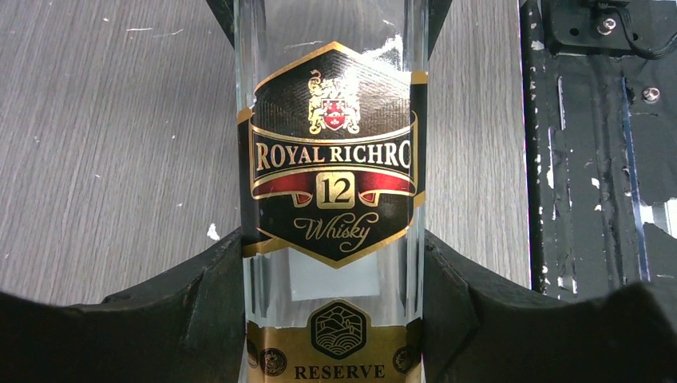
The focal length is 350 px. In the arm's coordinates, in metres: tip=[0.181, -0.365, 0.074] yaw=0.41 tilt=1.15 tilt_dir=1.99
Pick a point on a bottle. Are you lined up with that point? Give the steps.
Bottle: at (332, 55)
Where the gripper would land if lowered vertically: (332, 235)
Gap right in the image ≈ 0.001 m
Gap up in the image ≈ 0.047 m
Image right, in the arm's axes = (cos(yaw), sin(yaw)) = (cos(0.41), sin(0.41)) = (0.917, 0.399)
Image up, in the arm's axes = (-sin(yaw), cos(yaw)) = (-0.399, 0.917)
Move = gap right · image right + gap up · image up = 0.001 · (0.917, 0.399) + 0.047 · (-0.399, 0.917) = (-0.018, 0.043) m
Goal = tip + move = (0.181, -0.365) + (-0.018, 0.043) = (0.163, -0.322) m
Distance to move = √((-0.018)² + 0.043²) = 0.047 m
Lined up (within 0.02 m)? 0.047 ≥ 0.02, so no
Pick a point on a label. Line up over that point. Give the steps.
Label: at (332, 127)
Where the gripper would land if lowered vertically: (332, 235)
Gap right in the image ≈ 0.001 m
Gap up in the image ≈ 0.025 m
Image right, in the arm's axes = (cos(yaw), sin(yaw)) = (cos(0.41), sin(0.41)) = (0.917, 0.399)
Image up, in the arm's axes = (-sin(yaw), cos(yaw)) = (-0.399, 0.917)
Move = gap right · image right + gap up · image up = 0.001 · (0.917, 0.399) + 0.025 · (-0.399, 0.917) = (-0.009, 0.023) m
Goal = tip + move = (0.181, -0.365) + (-0.009, 0.023) = (0.172, -0.342) m
Distance to move = √((-0.009)² + 0.023²) = 0.025 m
Already lined up (within 0.02 m)? 0.025 ≥ 0.02, so no
